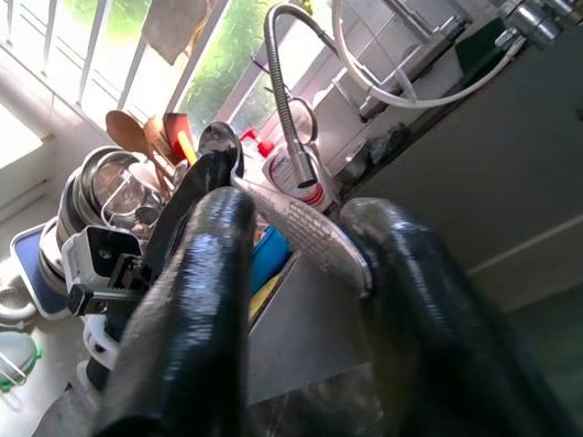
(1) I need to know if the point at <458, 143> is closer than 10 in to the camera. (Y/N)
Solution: N
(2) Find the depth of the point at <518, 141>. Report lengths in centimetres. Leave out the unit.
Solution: 53.9
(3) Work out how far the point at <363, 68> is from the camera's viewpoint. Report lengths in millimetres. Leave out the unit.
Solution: 598
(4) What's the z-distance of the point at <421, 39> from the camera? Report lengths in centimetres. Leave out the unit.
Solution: 53.9
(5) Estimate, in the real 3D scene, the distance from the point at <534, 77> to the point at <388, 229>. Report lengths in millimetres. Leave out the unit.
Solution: 511
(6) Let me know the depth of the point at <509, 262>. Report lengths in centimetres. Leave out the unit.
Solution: 63.0
